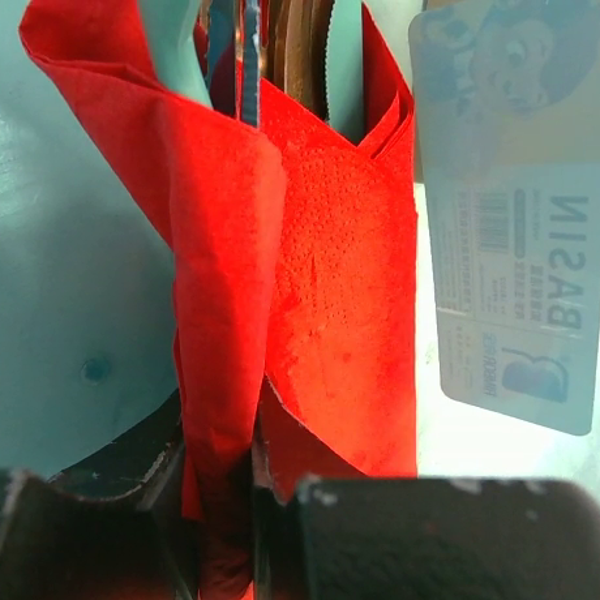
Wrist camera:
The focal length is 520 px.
Prompt: Determine how far the end effector tips are from the teal handle. Tell me briefly.
Response: 9.6 cm, roughly.

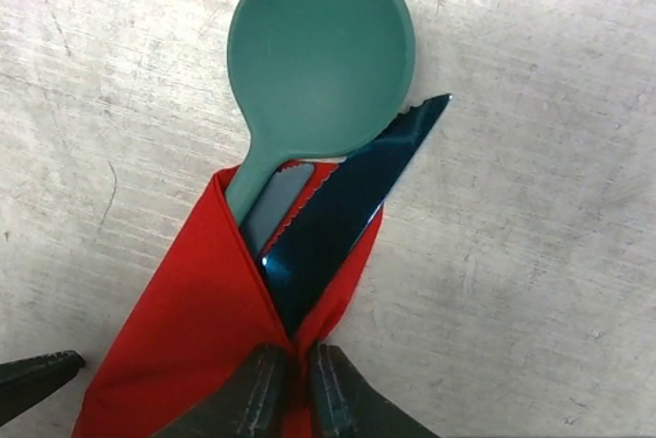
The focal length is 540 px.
Prompt: Determine how far the end effector tips are from the teal spoon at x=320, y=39. Tell me briefly.
Response: 7.9 cm, roughly.

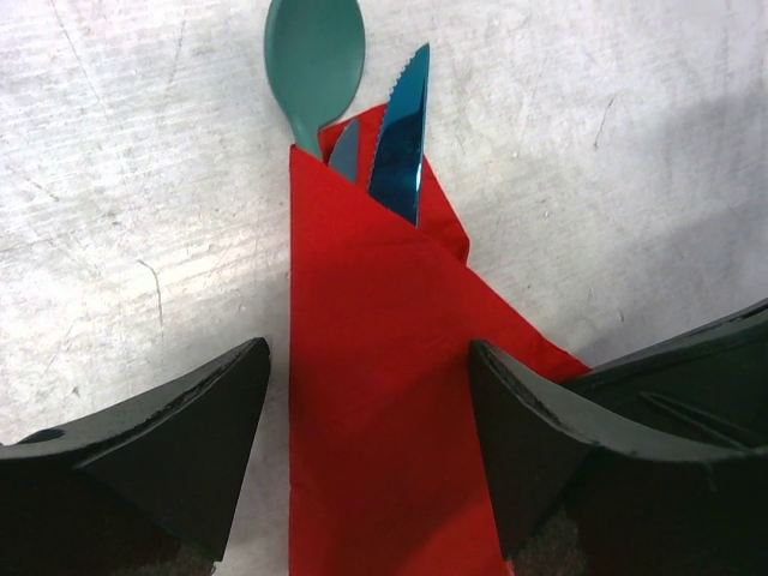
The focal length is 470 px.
Prompt: Determine how far the end effector tips are from the blue knife at x=396, y=177. Tell me briefly.
Response: 6.0 cm, roughly.

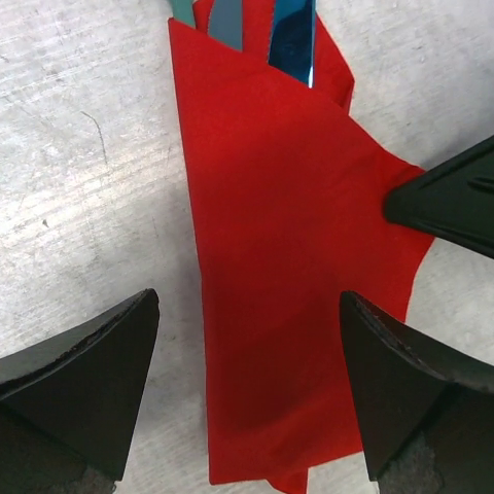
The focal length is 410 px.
Prompt: Determine how far the end effector tips are from the red paper napkin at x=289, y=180. Tell me briefly.
Response: 4.8 cm, roughly.

